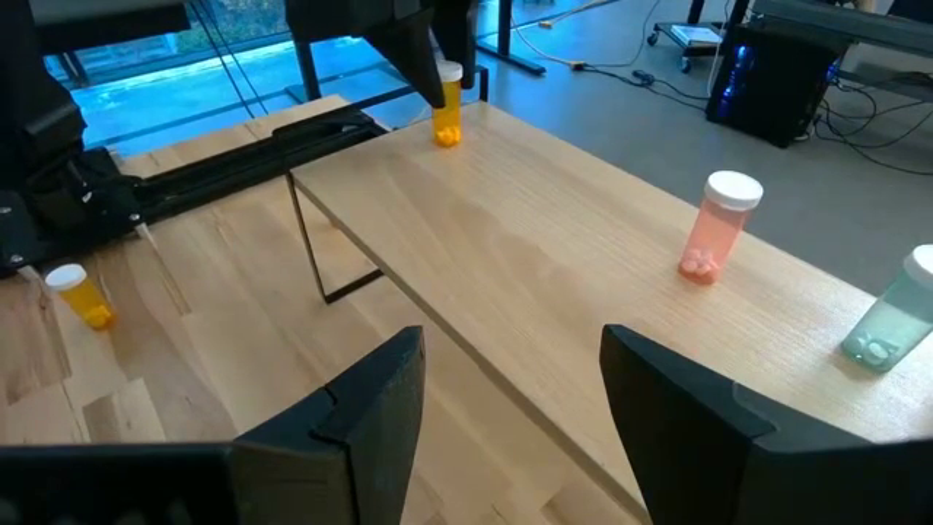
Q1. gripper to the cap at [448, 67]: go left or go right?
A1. Left

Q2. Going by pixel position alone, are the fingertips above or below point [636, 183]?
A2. Below

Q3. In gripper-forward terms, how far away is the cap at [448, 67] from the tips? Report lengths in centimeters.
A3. About 31.5 cm

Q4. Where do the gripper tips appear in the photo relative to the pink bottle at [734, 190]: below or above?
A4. Below

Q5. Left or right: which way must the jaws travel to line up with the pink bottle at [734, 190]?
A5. Right

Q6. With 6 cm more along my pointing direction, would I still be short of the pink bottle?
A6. Yes

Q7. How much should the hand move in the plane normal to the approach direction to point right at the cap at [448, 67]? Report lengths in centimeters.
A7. 3.4 cm left and 6.9 cm up

